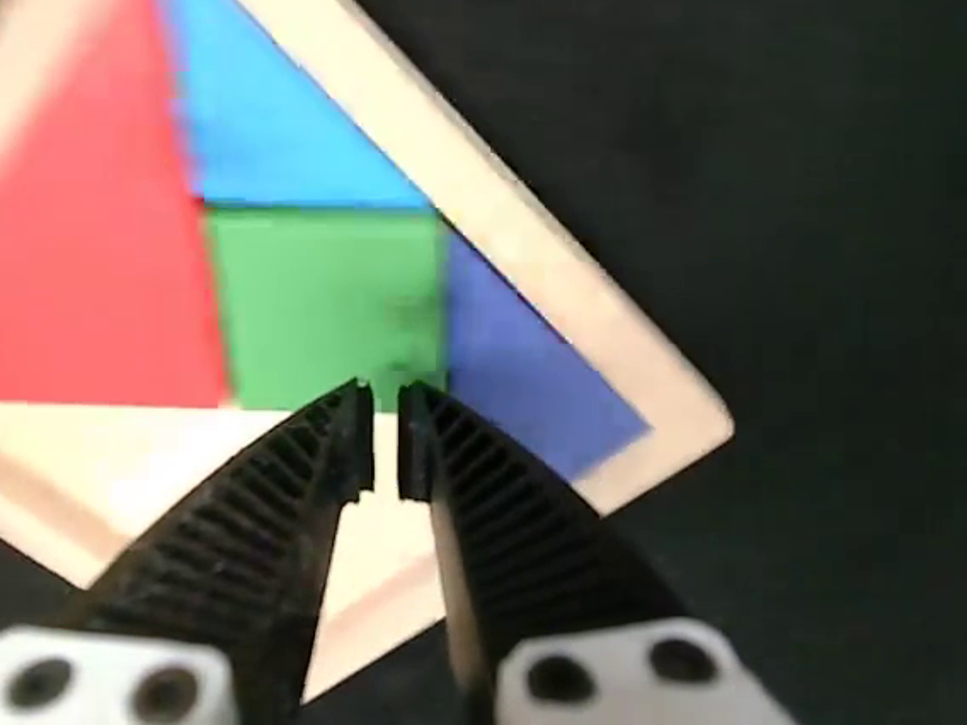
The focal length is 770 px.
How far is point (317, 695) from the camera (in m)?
0.190
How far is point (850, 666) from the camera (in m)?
0.179
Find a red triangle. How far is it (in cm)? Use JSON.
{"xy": [70, 291], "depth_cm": 13.1}
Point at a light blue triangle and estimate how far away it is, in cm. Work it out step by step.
Location: (271, 142)
Edges: (193, 167), (299, 66)
Size in pixels = √((299 - 193)² + (167 - 66)²) = 146 px
Physical size ≈ 2.3 cm
Depth = focal length · physical size / size in pixels = 770 · 2.3 / 146 = 12.1 cm
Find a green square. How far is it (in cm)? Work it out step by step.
Location: (331, 298)
Edges: (222, 309), (445, 309)
Size in pixels = 445 - 222 = 223 px
Physical size ≈ 3.8 cm
Depth = focal length · physical size / size in pixels = 770 · 3.8 / 223 = 13.1 cm
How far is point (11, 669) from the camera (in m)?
0.073
